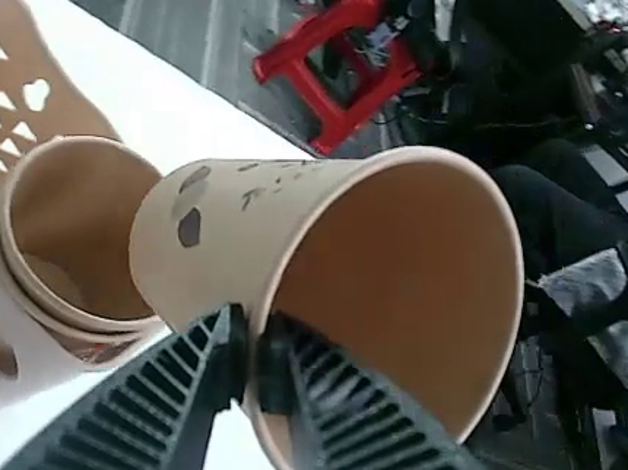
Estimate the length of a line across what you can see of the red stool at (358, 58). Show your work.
Actual size ≈ 29.3 cm
Opposite edges: (321, 13), (390, 95)
Size in the image = √((390 − 321)² + (95 − 13)²) = 107 px
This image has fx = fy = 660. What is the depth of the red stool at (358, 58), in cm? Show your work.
Distance from the camera = focal length × actual size ÷ size in the image = 660 × 29.3 ÷ 107 = 180.7 cm
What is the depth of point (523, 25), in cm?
219.2
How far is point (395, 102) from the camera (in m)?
2.47
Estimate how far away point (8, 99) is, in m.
0.29
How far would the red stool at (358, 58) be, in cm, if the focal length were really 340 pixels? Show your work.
Distance from the camera = focal length × actual size ÷ size in the image = 340 × 29.3 ÷ 107 = 93.1 cm
